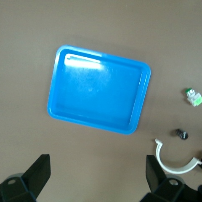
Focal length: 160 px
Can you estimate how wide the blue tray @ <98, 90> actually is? The real width of the blue tray @ <98, 90> is roughly 33.4 cm.
